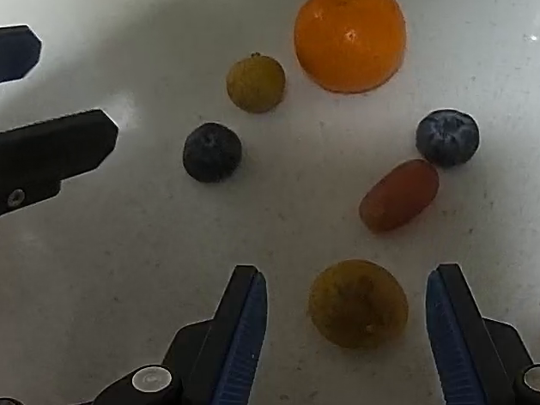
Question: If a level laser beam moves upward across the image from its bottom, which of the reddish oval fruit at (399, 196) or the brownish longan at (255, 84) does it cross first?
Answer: the reddish oval fruit

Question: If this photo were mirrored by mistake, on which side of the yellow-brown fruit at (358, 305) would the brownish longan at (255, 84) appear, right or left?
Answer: right

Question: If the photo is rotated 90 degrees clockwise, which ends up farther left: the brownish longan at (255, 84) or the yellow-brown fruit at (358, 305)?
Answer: the yellow-brown fruit

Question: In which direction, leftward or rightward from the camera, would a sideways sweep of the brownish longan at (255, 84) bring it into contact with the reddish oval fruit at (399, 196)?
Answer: rightward

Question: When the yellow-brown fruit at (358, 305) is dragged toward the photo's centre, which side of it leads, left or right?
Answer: left

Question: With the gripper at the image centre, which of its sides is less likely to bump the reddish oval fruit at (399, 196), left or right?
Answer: left

